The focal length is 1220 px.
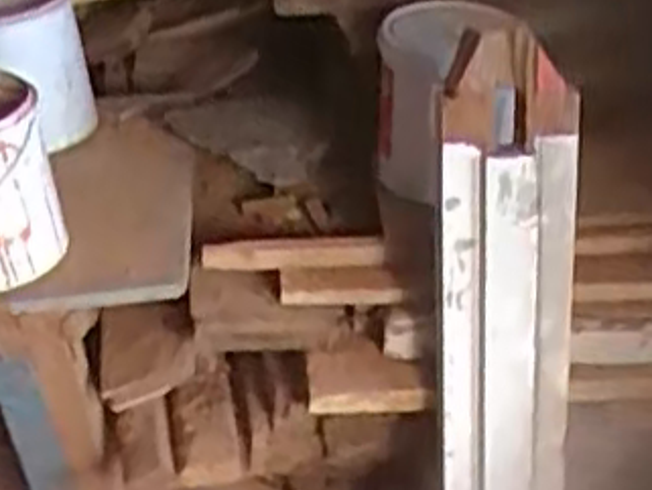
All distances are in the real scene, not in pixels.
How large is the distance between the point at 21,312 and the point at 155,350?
16.5cm

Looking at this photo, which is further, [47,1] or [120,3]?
[120,3]

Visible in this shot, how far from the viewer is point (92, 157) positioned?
1.61 m

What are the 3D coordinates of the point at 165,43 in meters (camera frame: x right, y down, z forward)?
(-0.232, -0.291, 1.800)

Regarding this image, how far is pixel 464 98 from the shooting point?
1.26 meters

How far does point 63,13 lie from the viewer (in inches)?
64.18

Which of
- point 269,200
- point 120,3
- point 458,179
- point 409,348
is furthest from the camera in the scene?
point 120,3

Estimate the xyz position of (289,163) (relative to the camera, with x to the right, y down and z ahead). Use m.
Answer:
(-0.046, -0.103, 1.559)

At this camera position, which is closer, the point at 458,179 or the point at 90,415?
the point at 458,179

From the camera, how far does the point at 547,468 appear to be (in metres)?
1.46

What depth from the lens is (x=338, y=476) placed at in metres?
1.69

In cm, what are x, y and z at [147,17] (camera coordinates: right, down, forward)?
(-26.3, -33.4, 183.4)

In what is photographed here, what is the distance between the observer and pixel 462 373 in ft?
4.67

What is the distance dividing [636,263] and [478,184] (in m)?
0.33

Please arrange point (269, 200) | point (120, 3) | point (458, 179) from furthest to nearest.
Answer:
1. point (120, 3)
2. point (269, 200)
3. point (458, 179)

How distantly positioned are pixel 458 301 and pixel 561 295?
0.386 ft

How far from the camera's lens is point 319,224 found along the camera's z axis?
1.63m

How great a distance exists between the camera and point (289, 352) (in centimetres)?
147.6

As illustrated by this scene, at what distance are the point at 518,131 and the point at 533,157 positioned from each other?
0.124 feet

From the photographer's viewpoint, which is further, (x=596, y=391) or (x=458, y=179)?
(x=596, y=391)

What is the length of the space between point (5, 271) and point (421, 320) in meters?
0.48

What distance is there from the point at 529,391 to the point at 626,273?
0.806 ft

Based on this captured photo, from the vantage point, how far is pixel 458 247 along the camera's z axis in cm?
135.1
